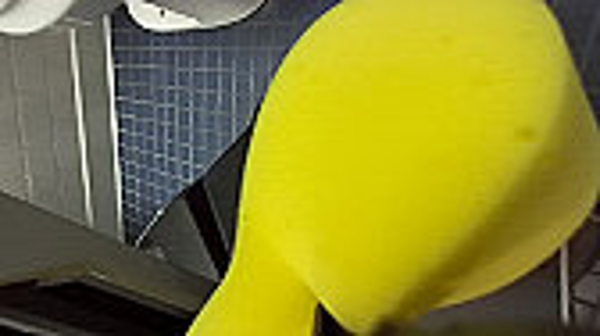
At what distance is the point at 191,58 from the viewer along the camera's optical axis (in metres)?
0.842

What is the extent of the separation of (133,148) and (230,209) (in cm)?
72.1

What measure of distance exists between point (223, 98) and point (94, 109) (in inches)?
21.02

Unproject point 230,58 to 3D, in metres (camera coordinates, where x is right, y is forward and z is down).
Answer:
(-0.151, 0.771, -0.277)

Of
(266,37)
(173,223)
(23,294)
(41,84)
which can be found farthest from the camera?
(41,84)

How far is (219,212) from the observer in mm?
531

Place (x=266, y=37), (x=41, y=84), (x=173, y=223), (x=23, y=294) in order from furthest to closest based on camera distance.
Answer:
(x=41, y=84) → (x=266, y=37) → (x=173, y=223) → (x=23, y=294)

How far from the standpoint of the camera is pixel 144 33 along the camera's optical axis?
0.926 m

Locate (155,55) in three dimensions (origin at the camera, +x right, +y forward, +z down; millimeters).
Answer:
(-402, 919, -341)

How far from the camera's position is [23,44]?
847 mm

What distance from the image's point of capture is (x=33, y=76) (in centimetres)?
88.2

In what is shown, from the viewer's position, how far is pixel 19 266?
20.7 cm

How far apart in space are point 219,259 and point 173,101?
1.928ft

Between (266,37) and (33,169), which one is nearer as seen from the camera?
(266,37)

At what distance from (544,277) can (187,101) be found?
2.804 ft

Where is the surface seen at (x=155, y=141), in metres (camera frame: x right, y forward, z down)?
(-0.436, 0.998, -0.095)

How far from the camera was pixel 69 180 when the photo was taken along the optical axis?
1.017 m

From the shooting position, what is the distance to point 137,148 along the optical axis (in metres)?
1.059

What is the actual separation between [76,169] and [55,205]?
12.8 cm

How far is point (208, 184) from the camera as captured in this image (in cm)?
55.0

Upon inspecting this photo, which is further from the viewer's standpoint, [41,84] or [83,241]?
[41,84]

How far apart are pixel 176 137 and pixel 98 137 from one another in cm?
34.4

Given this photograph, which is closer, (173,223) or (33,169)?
(173,223)
